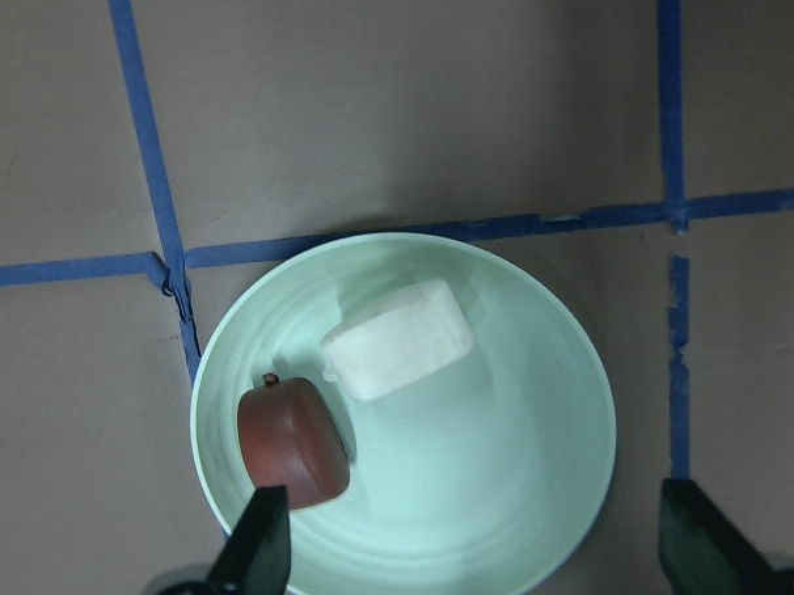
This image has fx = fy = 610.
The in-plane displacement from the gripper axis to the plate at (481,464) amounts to 17 mm right and 53 mm down.
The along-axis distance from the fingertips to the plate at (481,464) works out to 148 mm.
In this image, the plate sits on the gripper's right.
